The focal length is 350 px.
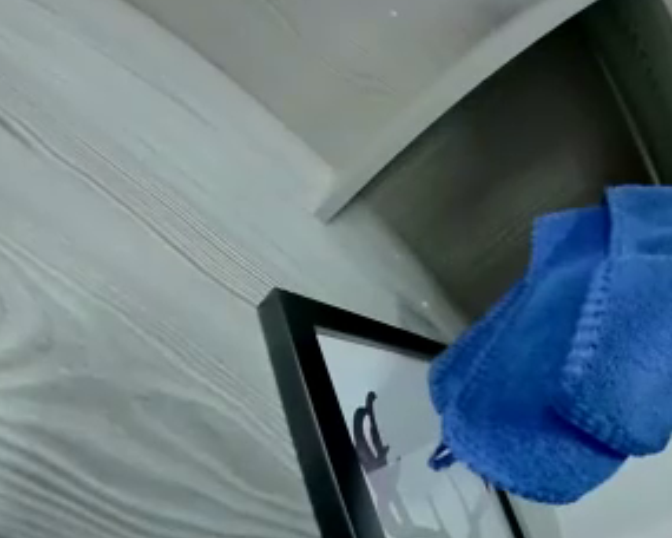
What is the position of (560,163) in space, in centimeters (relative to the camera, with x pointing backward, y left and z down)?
(-33.8, -22.1, -12.1)

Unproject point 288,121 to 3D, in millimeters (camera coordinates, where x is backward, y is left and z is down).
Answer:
(-357, 46, -143)

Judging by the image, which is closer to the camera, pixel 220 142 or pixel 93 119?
pixel 93 119

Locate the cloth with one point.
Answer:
[616, 359]

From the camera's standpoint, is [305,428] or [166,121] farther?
[166,121]

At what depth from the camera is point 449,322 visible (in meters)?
0.325

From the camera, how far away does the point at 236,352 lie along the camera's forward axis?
0.119 m

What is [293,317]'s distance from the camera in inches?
5.48

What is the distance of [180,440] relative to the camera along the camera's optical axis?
0.084 meters

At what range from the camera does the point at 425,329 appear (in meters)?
0.266

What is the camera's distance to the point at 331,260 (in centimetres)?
22.5

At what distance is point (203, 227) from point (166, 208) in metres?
0.017

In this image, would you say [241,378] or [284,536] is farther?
[241,378]

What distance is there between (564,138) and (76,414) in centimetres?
41.8

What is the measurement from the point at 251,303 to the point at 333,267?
0.084 meters

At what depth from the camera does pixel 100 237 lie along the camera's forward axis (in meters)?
0.113

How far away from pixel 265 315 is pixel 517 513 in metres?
0.183

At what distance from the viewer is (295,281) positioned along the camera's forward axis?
0.586ft
